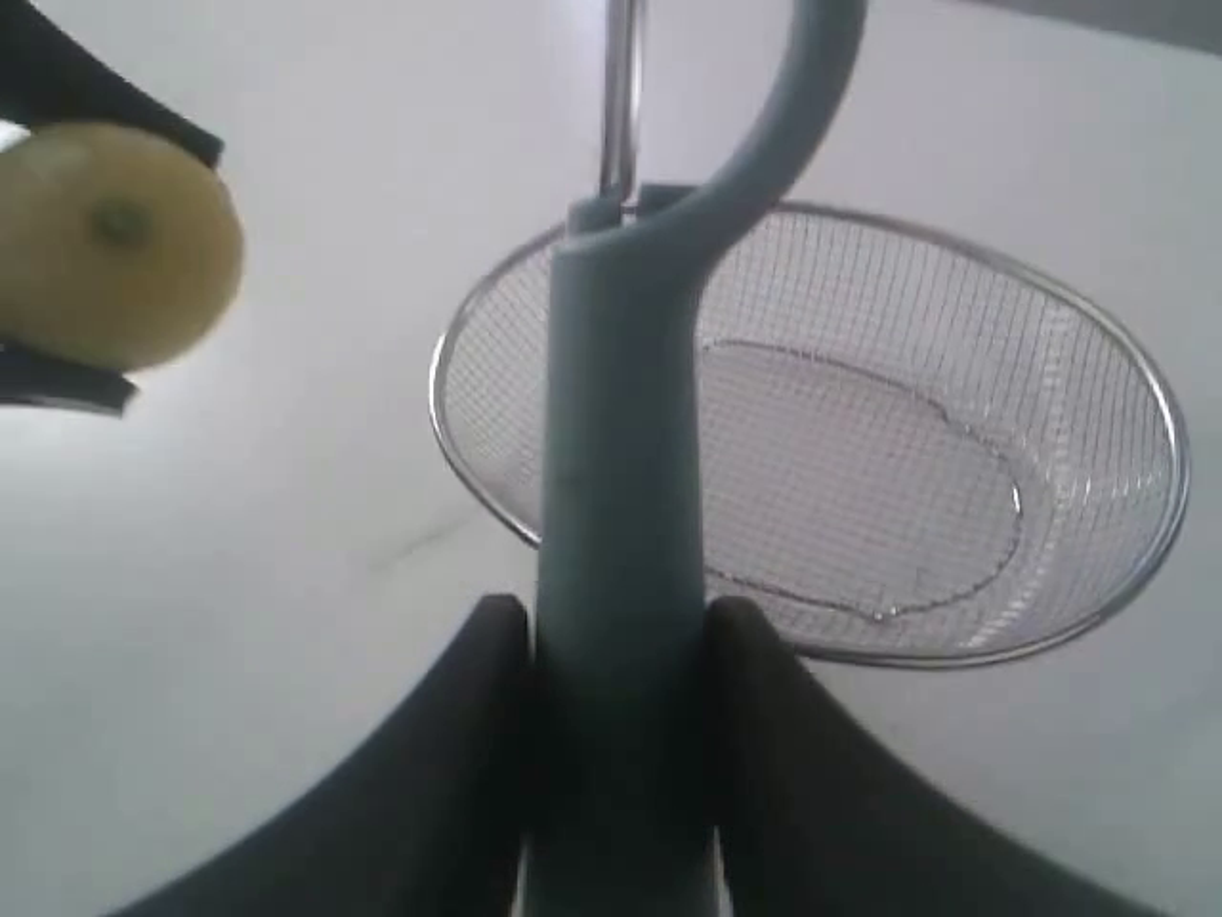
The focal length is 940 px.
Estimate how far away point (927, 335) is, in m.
0.425
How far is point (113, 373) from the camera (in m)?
0.194
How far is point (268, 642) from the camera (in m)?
0.427
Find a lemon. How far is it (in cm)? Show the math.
Position in the image: (121, 230)
Edge pixels: (121, 127), (121, 371)
Apparent size = 371 − 127 = 244 px
Physical size ≈ 4.8 cm
Depth = focal length × physical size / apparent size = 940 × 4.8 / 244 = 18.5 cm
